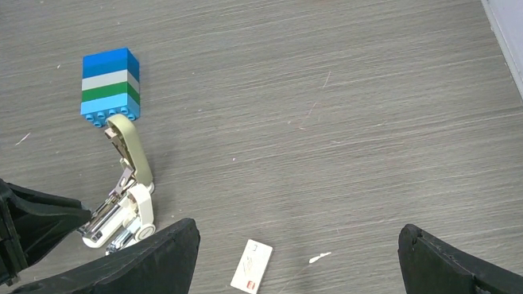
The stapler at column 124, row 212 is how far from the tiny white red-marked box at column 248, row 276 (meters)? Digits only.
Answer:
0.174
